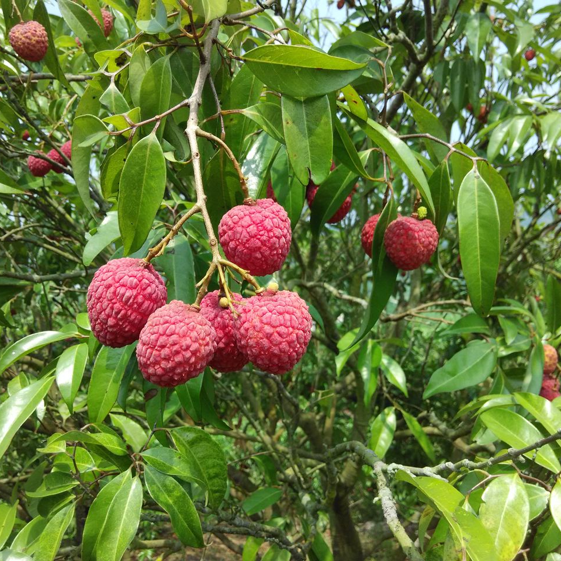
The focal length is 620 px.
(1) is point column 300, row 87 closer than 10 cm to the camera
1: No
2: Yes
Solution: 1: No
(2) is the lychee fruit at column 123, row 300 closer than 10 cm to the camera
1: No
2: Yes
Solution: 1: No
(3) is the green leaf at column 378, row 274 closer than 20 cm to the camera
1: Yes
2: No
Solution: 2: No
